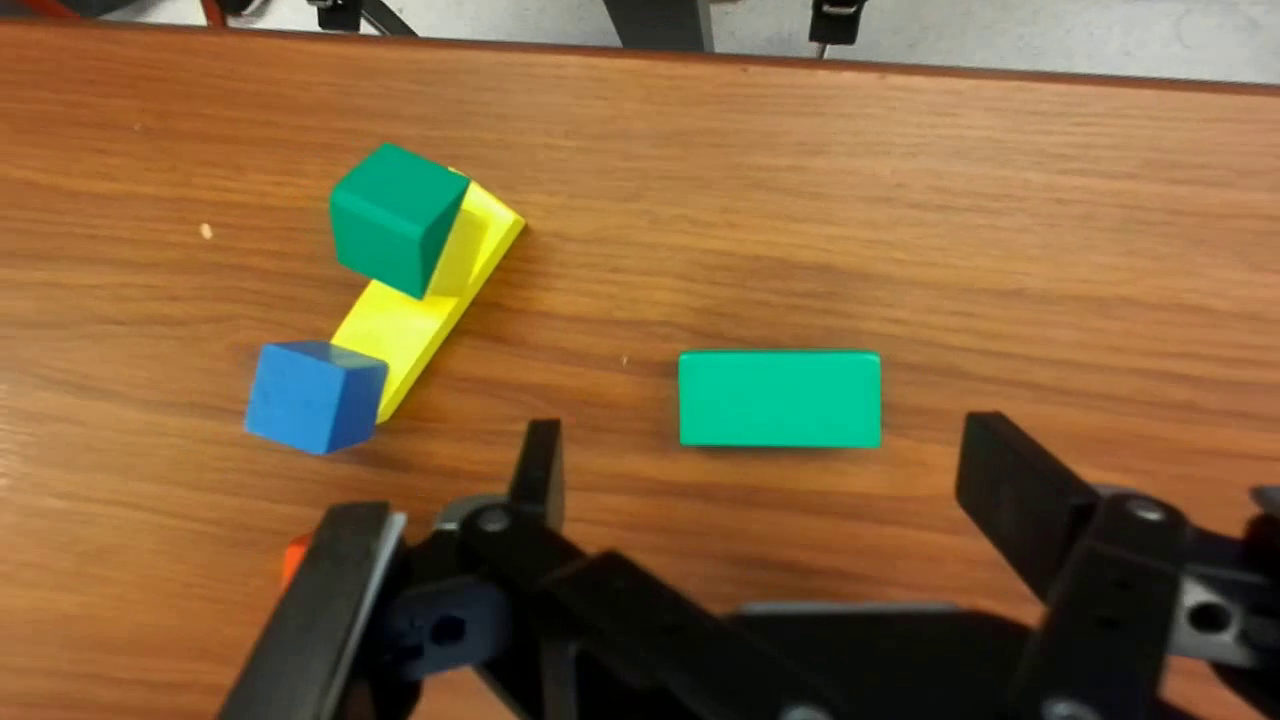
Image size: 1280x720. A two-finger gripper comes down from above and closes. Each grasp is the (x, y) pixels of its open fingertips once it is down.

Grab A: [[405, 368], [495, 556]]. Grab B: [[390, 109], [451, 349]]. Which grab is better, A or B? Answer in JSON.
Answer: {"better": "B", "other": "finger_hits_object"}

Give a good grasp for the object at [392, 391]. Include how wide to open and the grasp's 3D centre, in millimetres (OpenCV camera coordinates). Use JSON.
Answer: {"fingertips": [[322, 248], [478, 316]], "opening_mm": 59, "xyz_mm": [-79, -26, 239]}

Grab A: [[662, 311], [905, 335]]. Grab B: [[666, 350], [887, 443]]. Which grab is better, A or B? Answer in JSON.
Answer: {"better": "B", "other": "slips"}

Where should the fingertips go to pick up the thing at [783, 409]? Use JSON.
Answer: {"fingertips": [[774, 320], [775, 468]]}

